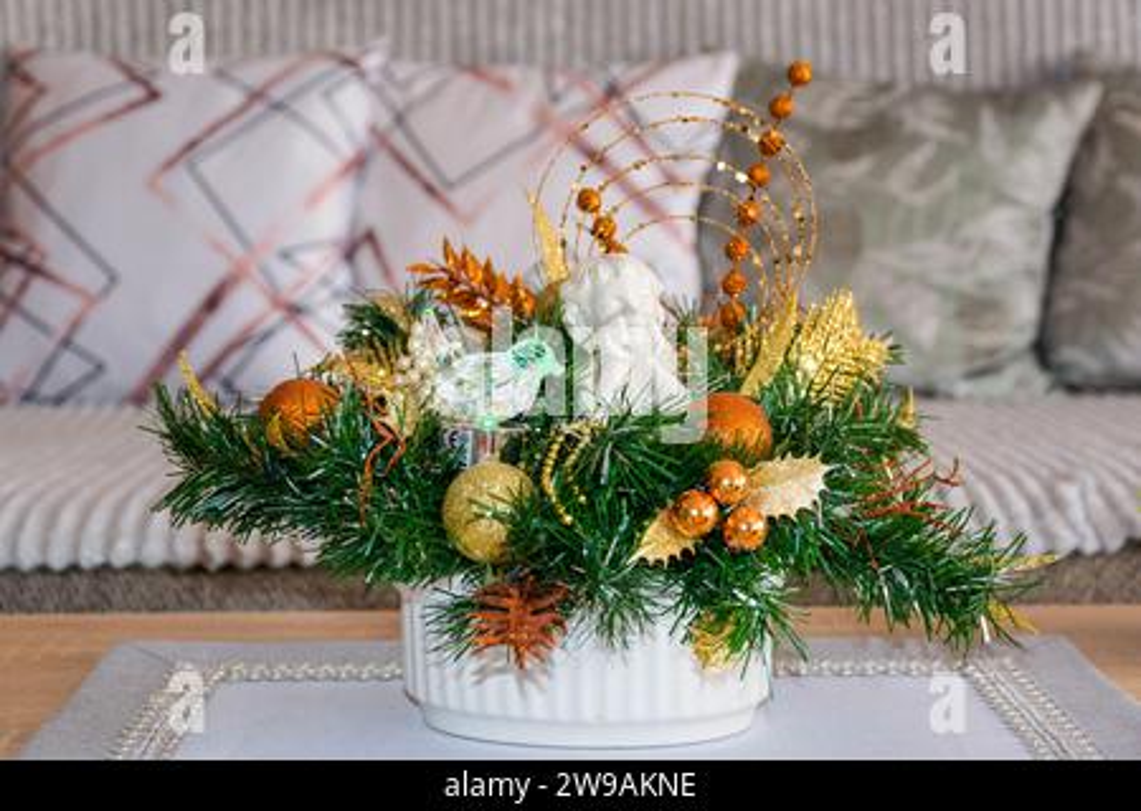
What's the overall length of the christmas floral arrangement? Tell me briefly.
I'd put the christmas floral arrangement at 0.46 m.
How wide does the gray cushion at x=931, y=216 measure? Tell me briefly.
Around 0.45 m, I'd say.
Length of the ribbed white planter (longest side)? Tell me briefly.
Best guess, 0.20 m.
